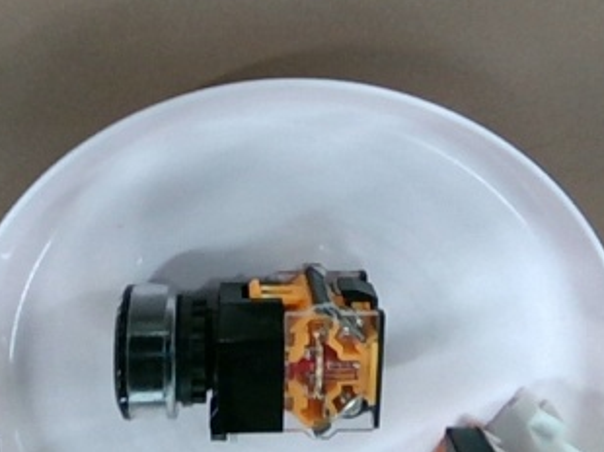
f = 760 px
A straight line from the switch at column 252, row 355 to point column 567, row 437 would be 9.9 centimetres long.
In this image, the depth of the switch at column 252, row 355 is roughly 19.1 centimetres.
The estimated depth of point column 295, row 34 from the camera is 19.9 centimetres.
